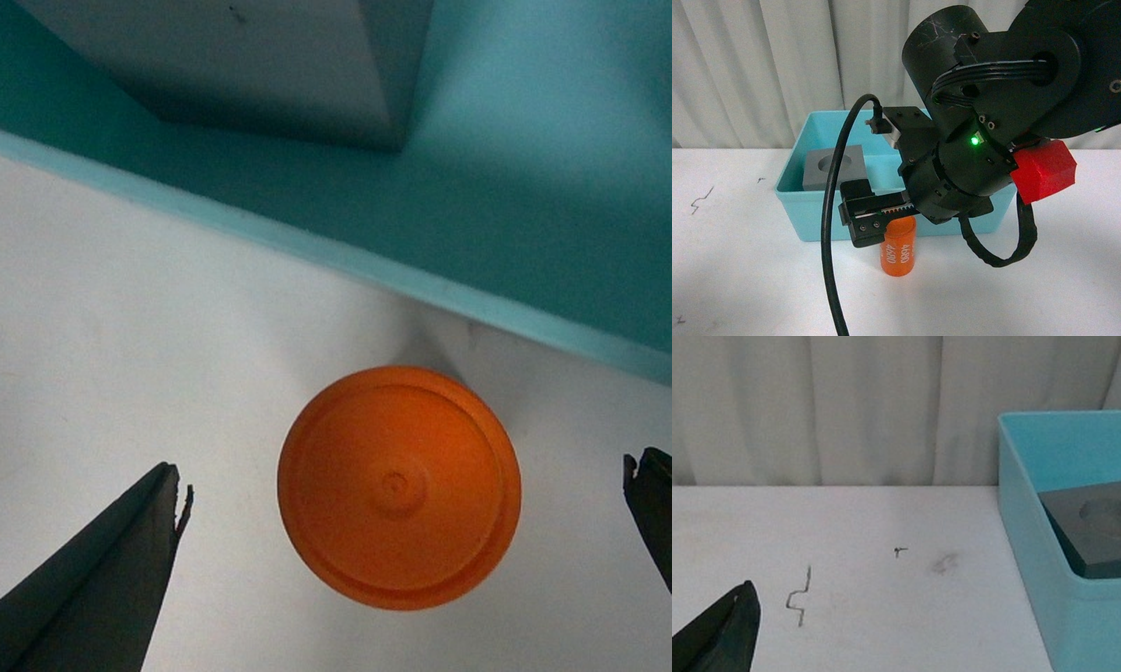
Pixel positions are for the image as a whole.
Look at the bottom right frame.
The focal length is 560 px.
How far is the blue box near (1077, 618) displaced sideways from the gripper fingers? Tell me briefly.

Roughly 8.9cm right for the blue box near (1077, 618).

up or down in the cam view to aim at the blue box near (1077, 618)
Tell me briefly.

Down, in the image.

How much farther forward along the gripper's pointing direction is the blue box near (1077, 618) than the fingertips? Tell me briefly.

Estimated 18.0cm.

